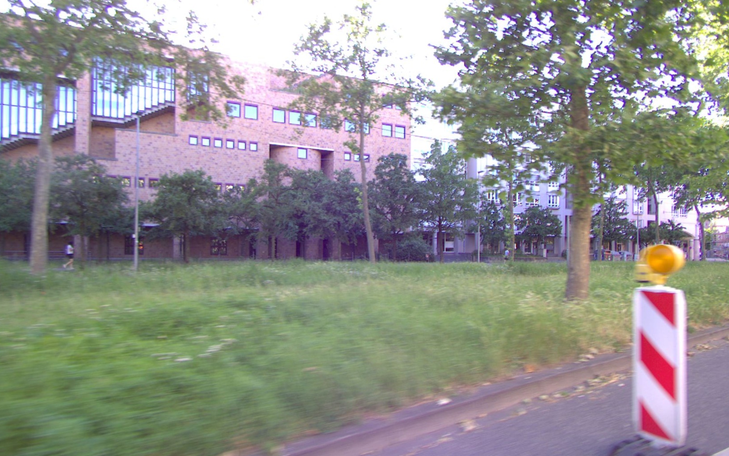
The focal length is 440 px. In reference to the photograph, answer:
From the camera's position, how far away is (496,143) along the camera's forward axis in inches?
298

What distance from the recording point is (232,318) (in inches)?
203

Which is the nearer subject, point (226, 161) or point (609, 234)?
point (226, 161)

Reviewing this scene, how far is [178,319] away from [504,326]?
12.7ft

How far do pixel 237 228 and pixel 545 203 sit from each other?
44.5 metres

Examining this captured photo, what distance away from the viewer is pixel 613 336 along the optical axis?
6.31 metres

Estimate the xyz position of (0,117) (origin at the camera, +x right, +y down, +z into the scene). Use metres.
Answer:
(-32.19, -9.36, 38.19)

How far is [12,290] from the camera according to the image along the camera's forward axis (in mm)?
10250

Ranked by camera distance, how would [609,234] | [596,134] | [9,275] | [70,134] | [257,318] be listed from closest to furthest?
[257,318], [596,134], [9,275], [70,134], [609,234]

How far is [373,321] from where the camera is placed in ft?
16.9

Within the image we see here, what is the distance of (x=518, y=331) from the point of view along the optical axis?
210 inches

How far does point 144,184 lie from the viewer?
41767mm

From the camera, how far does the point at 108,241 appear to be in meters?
43.4

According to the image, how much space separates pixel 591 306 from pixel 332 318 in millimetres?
4301

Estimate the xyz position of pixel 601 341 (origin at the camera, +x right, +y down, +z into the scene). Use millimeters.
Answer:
(3180, 1468, 5967)

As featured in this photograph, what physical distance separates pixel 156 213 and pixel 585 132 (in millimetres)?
26148

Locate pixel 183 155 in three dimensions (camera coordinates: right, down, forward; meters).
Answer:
(-18.02, -6.86, 43.39)

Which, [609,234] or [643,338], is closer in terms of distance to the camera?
[643,338]

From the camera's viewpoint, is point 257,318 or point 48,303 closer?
point 257,318

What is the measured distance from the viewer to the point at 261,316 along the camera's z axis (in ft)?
16.5

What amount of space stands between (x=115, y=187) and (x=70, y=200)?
219 cm

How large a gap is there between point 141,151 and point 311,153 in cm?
1724

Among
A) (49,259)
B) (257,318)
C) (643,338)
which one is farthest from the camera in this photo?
(49,259)
